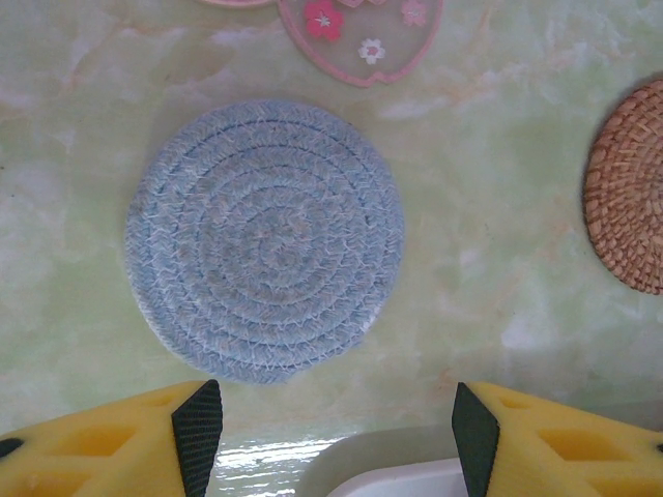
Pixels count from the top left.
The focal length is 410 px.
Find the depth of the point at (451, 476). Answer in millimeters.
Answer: 184 mm.
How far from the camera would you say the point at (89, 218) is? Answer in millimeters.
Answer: 144 mm.
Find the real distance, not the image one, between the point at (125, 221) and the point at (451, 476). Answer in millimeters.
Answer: 176 mm.
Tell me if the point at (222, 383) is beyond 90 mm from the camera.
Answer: Yep.
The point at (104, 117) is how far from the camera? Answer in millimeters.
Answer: 142 mm.
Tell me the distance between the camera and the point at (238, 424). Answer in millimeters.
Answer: 166 mm.
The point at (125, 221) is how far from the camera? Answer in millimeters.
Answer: 147 mm.
